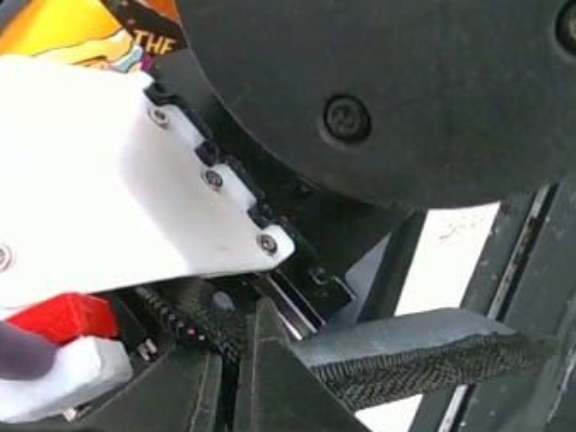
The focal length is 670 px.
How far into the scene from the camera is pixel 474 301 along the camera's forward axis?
44.6cm

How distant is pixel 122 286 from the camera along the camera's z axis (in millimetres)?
112

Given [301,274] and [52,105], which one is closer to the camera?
[52,105]

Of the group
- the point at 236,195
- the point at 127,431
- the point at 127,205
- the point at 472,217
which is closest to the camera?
the point at 127,431

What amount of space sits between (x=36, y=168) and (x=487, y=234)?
358 mm

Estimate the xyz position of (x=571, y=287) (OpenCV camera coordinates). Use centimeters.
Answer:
(19.2, 4.9, 45.7)

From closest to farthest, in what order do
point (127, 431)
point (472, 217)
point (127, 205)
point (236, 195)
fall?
point (127, 431)
point (127, 205)
point (236, 195)
point (472, 217)

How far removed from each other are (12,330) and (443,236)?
1.188 ft

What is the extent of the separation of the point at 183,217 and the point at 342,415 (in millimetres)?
65

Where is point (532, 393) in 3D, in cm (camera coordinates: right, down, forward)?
(16.9, 12.3, 46.5)

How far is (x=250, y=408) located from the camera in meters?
0.084

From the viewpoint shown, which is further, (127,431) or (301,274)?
(301,274)

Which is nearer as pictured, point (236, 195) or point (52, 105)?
point (52, 105)

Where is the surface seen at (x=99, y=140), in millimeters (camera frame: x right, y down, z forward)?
(-37, -15, 130)

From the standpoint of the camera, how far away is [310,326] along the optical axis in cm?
16.4

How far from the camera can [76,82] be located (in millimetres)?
140

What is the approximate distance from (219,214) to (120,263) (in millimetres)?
39

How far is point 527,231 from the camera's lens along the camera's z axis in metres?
0.446

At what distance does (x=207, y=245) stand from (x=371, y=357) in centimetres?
4.9

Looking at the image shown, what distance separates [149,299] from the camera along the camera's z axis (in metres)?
0.122

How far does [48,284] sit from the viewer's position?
0.108 metres

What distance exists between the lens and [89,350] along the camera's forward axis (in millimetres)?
97
